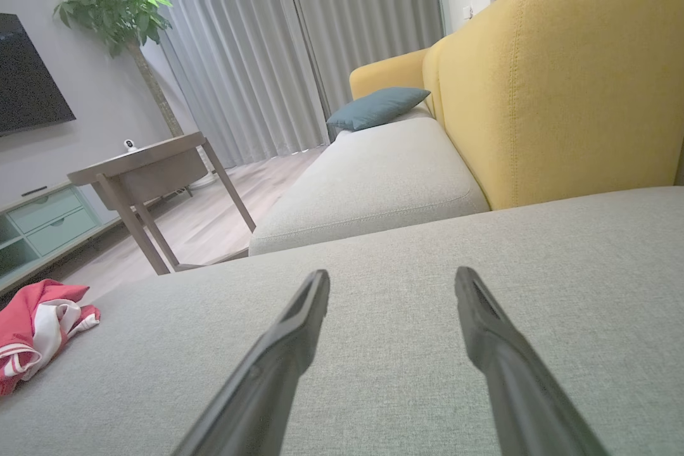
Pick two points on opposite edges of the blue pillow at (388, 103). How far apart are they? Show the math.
Actual size ~ 53.5 cm
Endpoints: (335, 126), (423, 89)
Apparent size = sqrt((423 - 335)**2 + (126 - 89)**2) = 95 px
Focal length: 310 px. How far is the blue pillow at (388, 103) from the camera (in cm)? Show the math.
Depth = focal length * actual size / apparent size = 310 * 53.5 / 95 = 174.6 cm
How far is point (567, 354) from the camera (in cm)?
22.6
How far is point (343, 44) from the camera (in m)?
3.274
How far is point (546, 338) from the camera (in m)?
0.241
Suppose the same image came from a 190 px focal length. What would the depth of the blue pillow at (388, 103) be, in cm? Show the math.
Depth = focal length * actual size / apparent size = 190 * 53.5 / 95 = 107.0 cm
